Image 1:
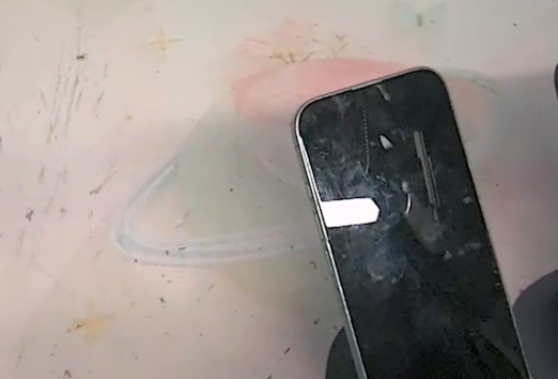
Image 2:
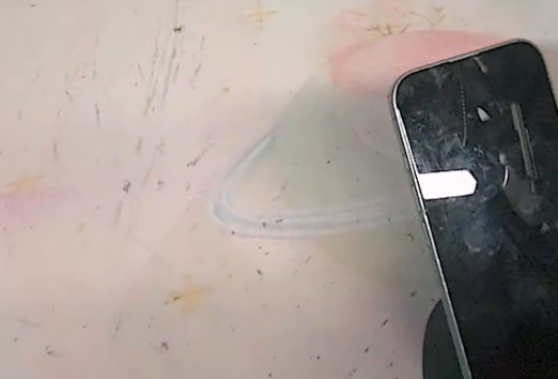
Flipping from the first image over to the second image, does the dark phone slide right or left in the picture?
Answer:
right
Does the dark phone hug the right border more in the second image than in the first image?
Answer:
yes
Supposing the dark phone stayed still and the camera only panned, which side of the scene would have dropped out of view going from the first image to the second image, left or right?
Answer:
right
